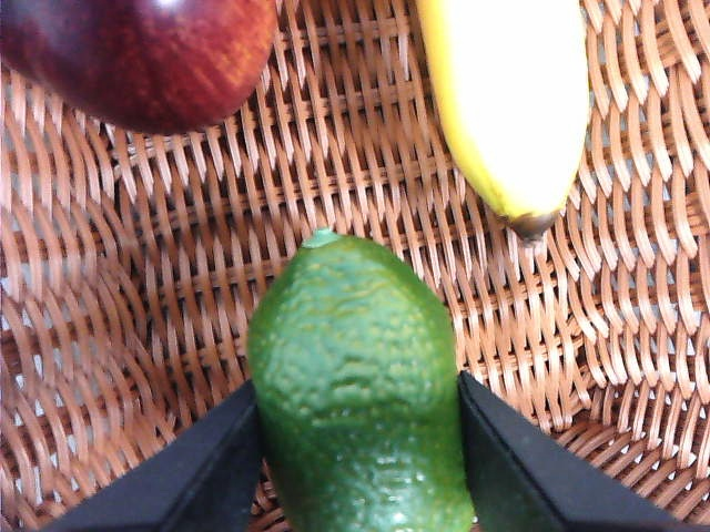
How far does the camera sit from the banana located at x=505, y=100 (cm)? 12.2 centimetres
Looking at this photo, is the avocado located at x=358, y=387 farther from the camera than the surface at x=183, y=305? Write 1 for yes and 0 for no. 0
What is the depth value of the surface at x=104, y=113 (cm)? 11.1 centimetres
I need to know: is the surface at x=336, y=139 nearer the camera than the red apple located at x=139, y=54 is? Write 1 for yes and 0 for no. 0
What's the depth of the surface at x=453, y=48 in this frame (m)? 0.125 metres
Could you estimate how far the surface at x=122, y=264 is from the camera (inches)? 5.8 inches
